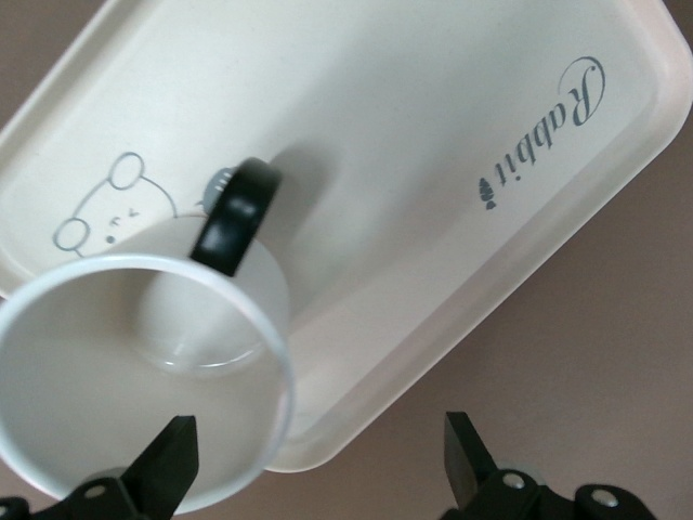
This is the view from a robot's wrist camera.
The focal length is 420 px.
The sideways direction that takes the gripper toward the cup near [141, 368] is left.
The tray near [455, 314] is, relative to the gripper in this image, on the right.
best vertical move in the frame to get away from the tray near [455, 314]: down
